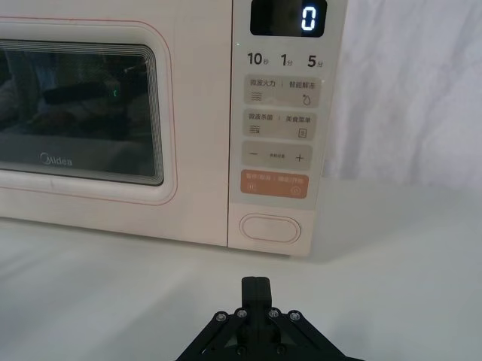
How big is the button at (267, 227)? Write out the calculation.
Real size: about 5.8 cm
Edges: (239, 225), (301, 231)
Apparent size = sqrt((301 - 239)^2 + (231 - 225)^2) = 62 px
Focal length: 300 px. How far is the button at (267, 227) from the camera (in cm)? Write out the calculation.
Distance = focal length * real size / apparent size = 300 * 5.8 / 62 = 28.1 cm
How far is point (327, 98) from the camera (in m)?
0.225
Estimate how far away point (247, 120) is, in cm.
24.2
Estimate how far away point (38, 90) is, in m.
0.267
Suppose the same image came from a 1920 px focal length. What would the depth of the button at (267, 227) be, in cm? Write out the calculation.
Distance = focal length * real size / apparent size = 1920 * 5.8 / 62 = 179.6 cm
